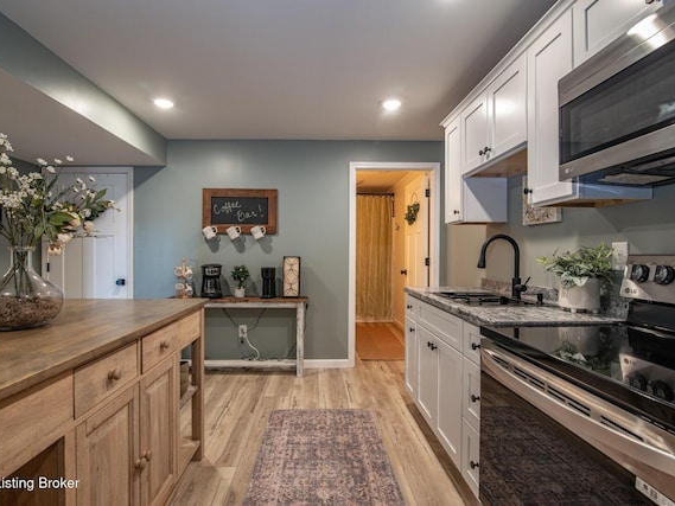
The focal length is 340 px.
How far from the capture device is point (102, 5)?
5.23ft

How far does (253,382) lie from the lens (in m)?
3.11

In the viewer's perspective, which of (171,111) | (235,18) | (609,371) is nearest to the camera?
(609,371)

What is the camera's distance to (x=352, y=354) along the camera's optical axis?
11.7 ft

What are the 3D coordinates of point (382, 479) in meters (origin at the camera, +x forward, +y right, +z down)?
(1.80, 0.23, 1.19)

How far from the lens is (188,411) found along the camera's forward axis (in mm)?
2444

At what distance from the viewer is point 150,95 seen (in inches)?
98.8

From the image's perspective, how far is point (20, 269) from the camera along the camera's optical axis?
1100mm

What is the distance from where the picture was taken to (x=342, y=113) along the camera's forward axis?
2.86 m

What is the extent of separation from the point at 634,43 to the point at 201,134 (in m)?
3.26

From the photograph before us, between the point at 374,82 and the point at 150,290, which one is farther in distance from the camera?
the point at 150,290

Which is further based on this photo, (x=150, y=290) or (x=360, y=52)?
(x=150, y=290)

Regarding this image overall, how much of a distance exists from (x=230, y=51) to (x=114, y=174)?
2278 millimetres

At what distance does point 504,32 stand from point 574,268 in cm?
130

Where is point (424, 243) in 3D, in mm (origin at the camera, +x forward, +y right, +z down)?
(3872, 965, -106)

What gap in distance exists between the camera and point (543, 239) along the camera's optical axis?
6.78ft

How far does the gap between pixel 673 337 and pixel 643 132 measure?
2.33 ft

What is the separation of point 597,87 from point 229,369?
3454 millimetres

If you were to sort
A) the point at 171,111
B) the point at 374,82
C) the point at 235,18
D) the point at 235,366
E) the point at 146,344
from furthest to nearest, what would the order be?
the point at 235,366, the point at 171,111, the point at 374,82, the point at 235,18, the point at 146,344

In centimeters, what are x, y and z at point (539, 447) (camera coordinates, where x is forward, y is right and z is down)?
(106, 61, 59)

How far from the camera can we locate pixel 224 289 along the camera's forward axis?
346 cm

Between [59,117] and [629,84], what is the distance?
3.03 metres

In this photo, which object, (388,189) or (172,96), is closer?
(172,96)
